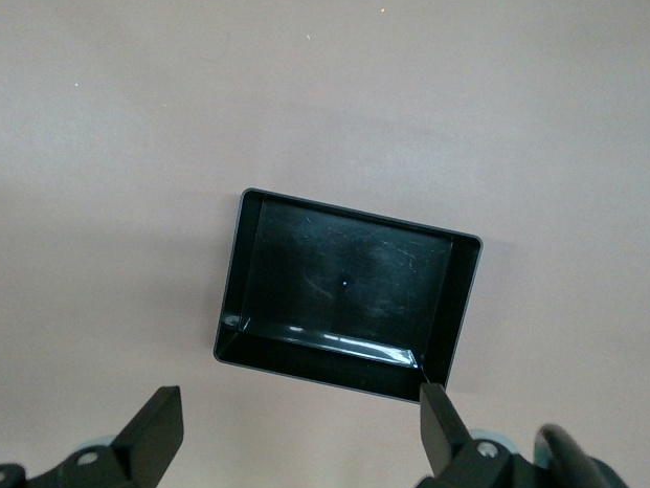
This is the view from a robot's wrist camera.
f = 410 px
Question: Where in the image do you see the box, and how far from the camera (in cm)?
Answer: [346, 284], 64.0 centimetres

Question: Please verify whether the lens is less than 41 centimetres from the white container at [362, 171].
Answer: No white container in this image.

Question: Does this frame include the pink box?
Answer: No.

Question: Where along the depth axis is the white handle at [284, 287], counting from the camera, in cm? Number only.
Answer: No white handle in this image.

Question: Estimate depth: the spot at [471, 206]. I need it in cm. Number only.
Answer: 61.5

